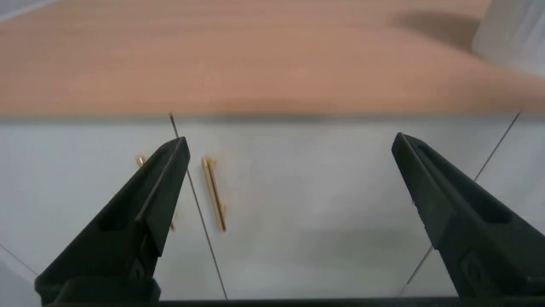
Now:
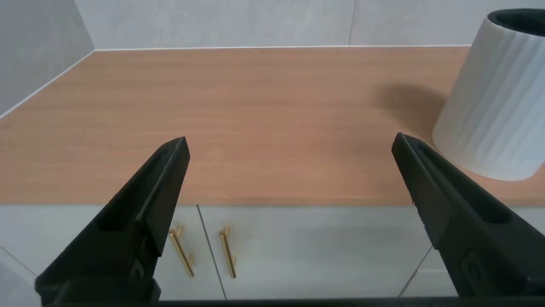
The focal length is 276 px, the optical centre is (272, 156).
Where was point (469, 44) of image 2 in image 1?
out of view
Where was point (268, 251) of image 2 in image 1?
[266, 191]
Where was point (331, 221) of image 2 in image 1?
[349, 137]
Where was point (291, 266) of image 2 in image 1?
[295, 216]
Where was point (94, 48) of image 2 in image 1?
out of view
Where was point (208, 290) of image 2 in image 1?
[194, 252]
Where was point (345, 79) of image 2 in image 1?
[358, 8]
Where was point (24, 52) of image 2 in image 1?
out of view
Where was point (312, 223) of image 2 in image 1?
[324, 142]
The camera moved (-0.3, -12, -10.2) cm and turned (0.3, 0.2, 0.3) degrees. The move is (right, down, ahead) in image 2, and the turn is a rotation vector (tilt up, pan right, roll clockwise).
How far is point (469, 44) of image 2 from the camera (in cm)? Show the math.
In image 1: out of view, so can't triangulate
Depth ≈ 83.6 cm
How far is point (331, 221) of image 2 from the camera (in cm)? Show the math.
In image 1: (349, 137)
Lens distortion: small
With the camera's turn undone = (349, 137) rotated by (-0.3, -0.2, -0.3) degrees = (348, 138)
Shift in y = 138 - 221 = -83 px
Pixels from centre = 138 - 156 = -18 px
Depth = (focal length * move down - pixels from centre * move ahead) / shift = (276 * (-12) - (-18) * (-10.2)) / (-83) = (-3312 - 183.6) / (-83) = -3495.6 / (-83) = 42.1 cm
